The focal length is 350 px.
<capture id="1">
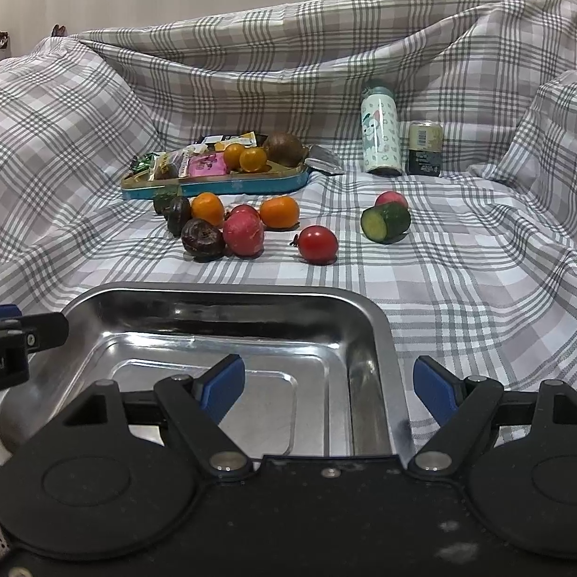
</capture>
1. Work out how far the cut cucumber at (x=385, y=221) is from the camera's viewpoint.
roughly 33.7 centimetres
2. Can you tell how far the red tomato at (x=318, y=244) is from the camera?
roughly 30.9 centimetres
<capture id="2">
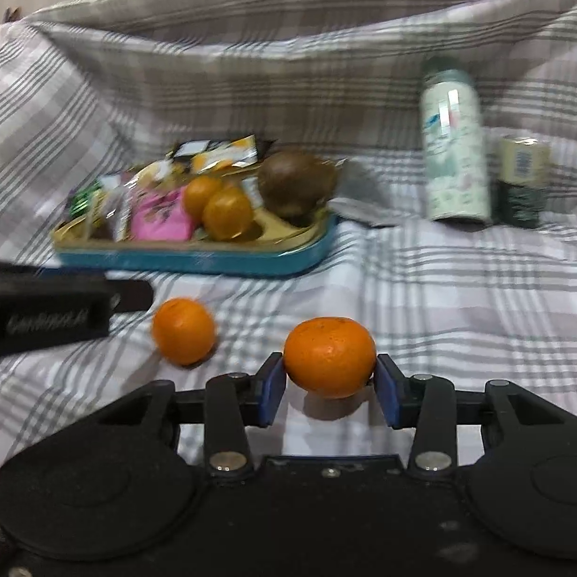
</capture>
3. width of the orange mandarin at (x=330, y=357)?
roughly 3.7 centimetres
